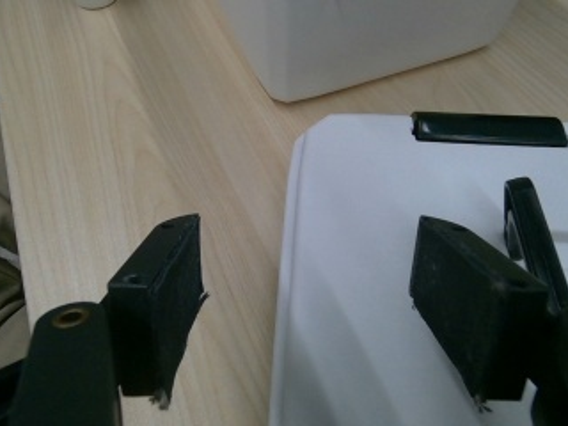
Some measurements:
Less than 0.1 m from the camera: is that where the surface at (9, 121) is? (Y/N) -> N
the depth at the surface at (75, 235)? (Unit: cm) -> 18.3
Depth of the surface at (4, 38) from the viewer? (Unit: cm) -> 26.2
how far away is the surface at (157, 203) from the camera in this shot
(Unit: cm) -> 19.3
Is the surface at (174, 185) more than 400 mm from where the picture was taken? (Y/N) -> N
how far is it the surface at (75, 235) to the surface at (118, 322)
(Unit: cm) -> 13.7
